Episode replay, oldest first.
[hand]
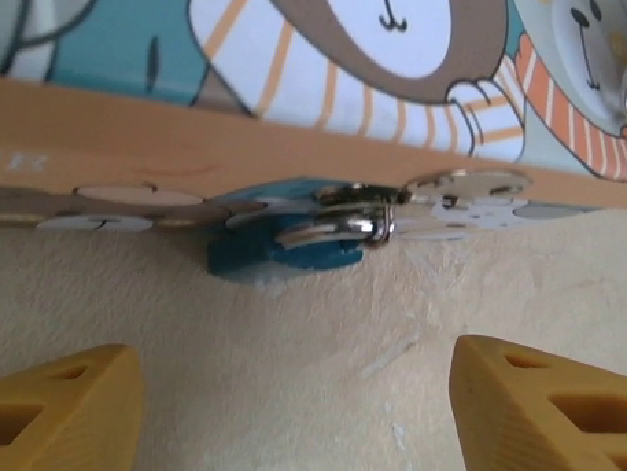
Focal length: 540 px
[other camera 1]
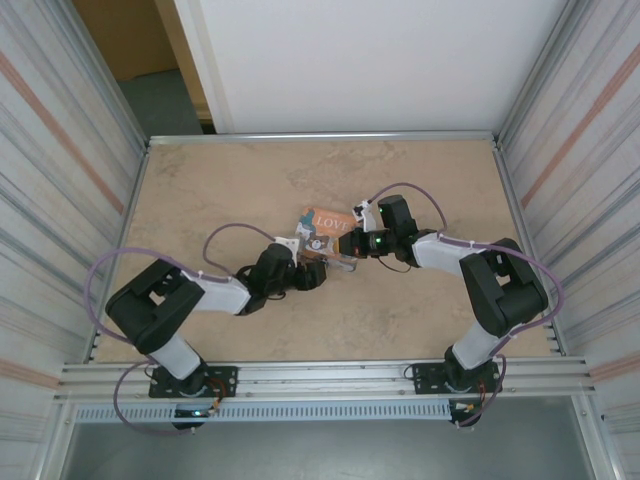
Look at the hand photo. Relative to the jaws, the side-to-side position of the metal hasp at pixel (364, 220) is 1.2 cm right.
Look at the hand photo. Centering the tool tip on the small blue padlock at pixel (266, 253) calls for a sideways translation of 0.5 cm left.
